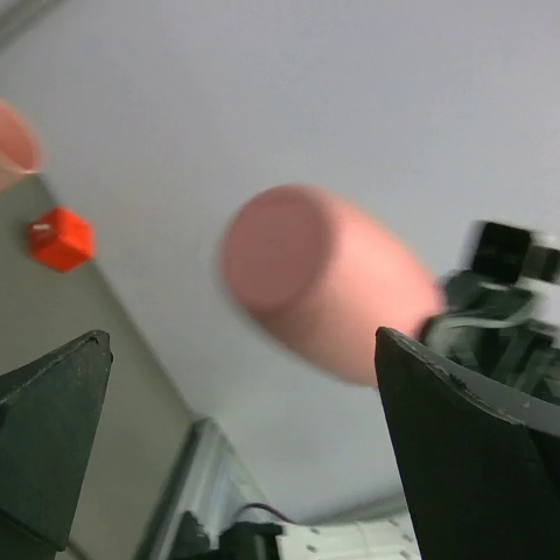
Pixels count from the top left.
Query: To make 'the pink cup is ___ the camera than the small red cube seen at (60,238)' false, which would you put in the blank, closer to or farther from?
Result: farther from
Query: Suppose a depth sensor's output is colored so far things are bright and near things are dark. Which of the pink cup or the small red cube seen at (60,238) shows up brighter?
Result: the small red cube
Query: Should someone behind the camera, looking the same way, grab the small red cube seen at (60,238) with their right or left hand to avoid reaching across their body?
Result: left
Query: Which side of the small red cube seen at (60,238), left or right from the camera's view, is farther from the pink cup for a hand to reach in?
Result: left
